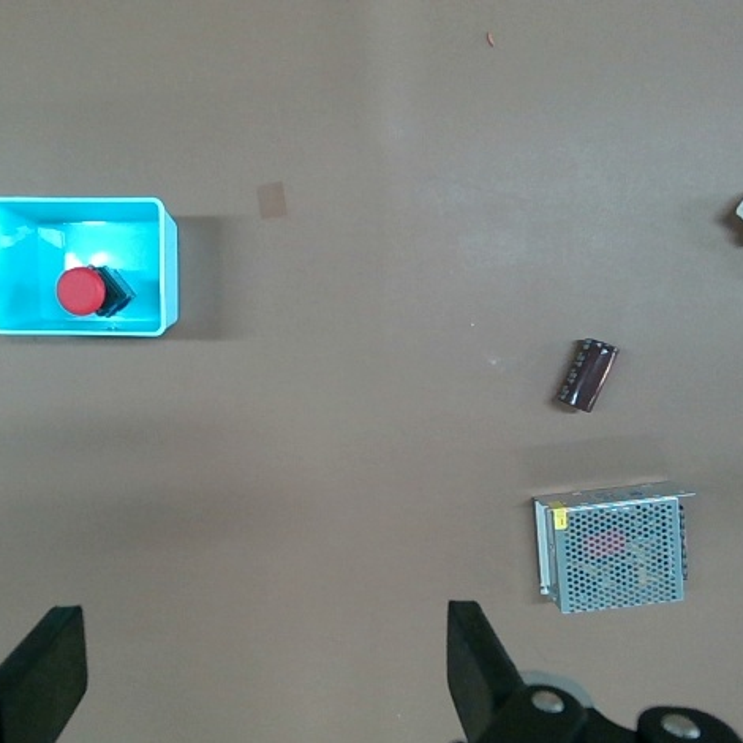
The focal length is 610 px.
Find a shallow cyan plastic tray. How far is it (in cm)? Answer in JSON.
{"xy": [41, 237], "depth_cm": 54.5}
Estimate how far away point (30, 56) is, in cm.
53.0
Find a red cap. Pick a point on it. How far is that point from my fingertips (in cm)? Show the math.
Where the fingertips would meet: pixel (270, 617), depth ≈ 16.4 cm
Red cap: pixel (79, 285), depth ≈ 47.6 cm
Ahead = object depth - fingertip depth = 47.6 - 16.4 = 31.2 cm
Right of the fingertips ≈ -16.8 cm
Down from the fingertips ≈ -14.1 cm
Straight-line distance = √(ahead² + right² + down²) = √(31.2² + (-16.8)² + (-14.1)²) = 38.1 cm
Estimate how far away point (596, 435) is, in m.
0.559
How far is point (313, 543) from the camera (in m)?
0.579
